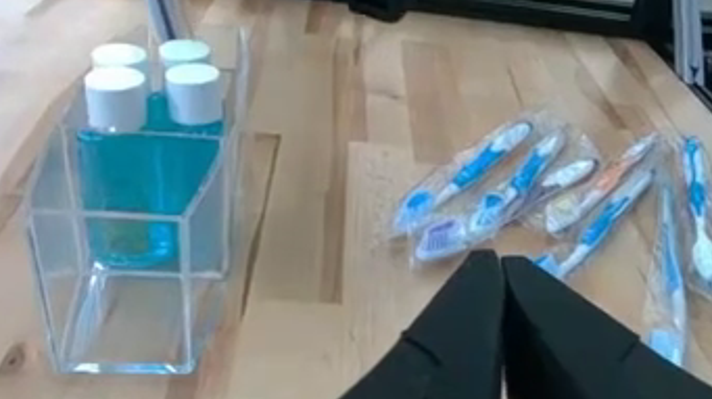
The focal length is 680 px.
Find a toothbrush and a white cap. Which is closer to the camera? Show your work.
Toothbrush: at (602, 226), depth: about 39.4 cm
White cap: at (113, 84), depth: about 24.3 cm
Depths: 24.3 < 39.4
Closer: white cap
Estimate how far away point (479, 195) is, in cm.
40.5
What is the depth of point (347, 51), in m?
0.577
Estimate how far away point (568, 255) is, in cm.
36.4
